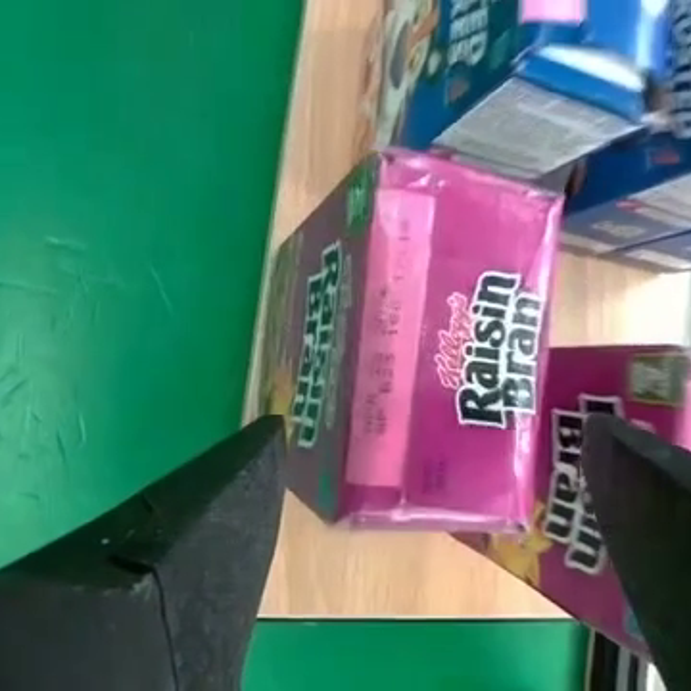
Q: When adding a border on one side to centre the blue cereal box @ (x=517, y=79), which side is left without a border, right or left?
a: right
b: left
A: b
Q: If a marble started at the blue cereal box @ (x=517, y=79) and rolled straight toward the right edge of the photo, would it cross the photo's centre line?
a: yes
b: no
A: b
